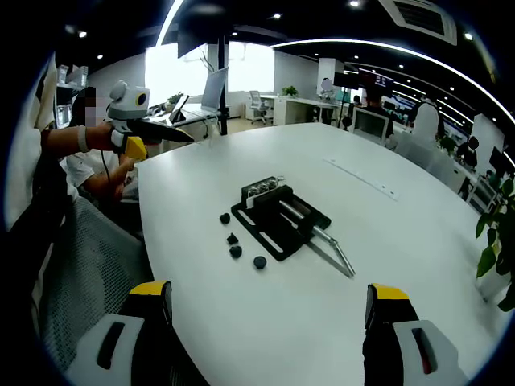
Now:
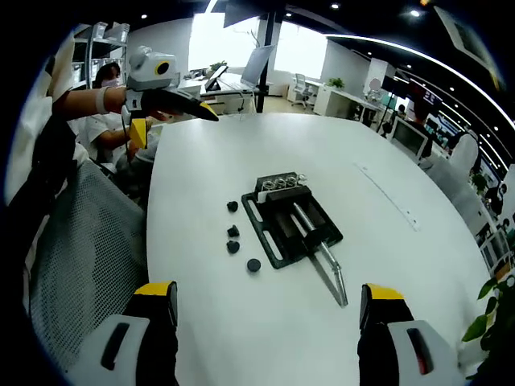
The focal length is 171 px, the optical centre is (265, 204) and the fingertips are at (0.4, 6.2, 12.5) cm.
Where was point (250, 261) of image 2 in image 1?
[256, 259]
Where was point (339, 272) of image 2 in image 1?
[337, 246]
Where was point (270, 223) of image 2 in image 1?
[263, 225]
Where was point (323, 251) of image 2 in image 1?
[318, 233]
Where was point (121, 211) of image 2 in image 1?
[119, 244]
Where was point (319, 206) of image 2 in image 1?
[301, 200]
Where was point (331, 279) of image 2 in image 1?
[332, 257]
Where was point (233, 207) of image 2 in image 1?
[226, 218]
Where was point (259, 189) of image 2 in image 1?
[246, 196]
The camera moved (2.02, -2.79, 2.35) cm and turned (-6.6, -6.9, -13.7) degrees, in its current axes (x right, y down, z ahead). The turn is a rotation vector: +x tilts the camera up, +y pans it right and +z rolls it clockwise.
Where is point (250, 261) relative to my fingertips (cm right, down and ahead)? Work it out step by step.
Match in image 1: (256, 259)
Lens distortion: small
Without the rotation = (256, 259) rotated by (6.6, 6.9, 13.7) degrees = (266, 237)
Shift in y = 237 − 261 = -24 px
Pixels from centre = 237 − 204 = 33 px
Depth = (focal length × move down − pixels from centre × move ahead) / shift = (171 × (-2.79) − 33 × 2.35) / (-24) = (-477.09 − 77.55) / (-24) = -554.64 / (-24) = 23.1 cm
Right of the camera ≈ -2.1 cm
Down from the camera ≈ 8.0 cm
From the fingertips = (right, down, depth) − fingertips = (-2.1, 8.0, 23.1) − (0.4, 6.2, 12.5) = (-2.5, 1.8, 10.6) cm
Is that point where the fingertips would close? no
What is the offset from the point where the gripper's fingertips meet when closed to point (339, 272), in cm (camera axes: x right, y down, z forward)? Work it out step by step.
Match in image 1: (337, 246)
Lens distortion: too large to triangulate
Depth ≈ 20.2 cm
Right of the camera ≈ 9.9 cm
Down from the camera ≈ 9.1 cm
From the fingertips = (right, down, depth) − fingertips = (9.9, 9.1, 20.2) − (0.4, 6.2, 12.5) = (9.5, 2.9, 7.7) cm
Is that point where the fingertips would close? no
